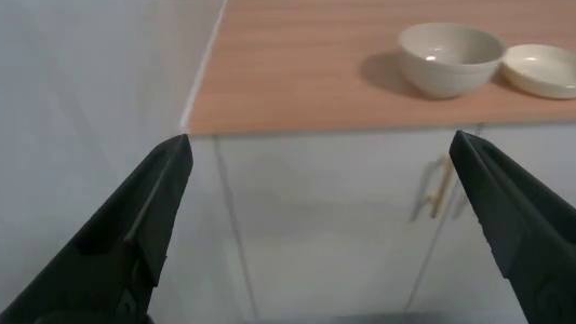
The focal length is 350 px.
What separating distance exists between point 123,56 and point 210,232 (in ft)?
1.182

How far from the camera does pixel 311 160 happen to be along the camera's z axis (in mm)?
559

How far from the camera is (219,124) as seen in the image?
48.8 cm

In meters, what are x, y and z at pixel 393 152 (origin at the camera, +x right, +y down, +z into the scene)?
(0.168, -0.015, 0.551)

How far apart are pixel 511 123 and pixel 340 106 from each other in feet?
0.853

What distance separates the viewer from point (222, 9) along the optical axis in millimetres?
809

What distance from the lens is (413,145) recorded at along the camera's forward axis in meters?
0.540

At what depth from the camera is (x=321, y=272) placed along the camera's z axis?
2.719 feet

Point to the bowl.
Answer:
(452,58)

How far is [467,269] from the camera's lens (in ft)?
2.748

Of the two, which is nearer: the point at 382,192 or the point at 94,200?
the point at 94,200

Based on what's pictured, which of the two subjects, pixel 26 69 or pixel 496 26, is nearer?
pixel 26 69

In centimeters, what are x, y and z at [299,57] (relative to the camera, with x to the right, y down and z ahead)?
(2.2, -18.8, 63.3)

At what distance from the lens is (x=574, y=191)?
0.627 metres

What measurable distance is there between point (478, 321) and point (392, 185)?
2.387 feet

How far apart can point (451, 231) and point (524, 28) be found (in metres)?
0.454

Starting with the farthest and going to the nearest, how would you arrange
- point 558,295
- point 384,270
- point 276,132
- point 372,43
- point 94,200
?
1. point 384,270
2. point 372,43
3. point 276,132
4. point 94,200
5. point 558,295

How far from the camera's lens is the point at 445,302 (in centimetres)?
100.0
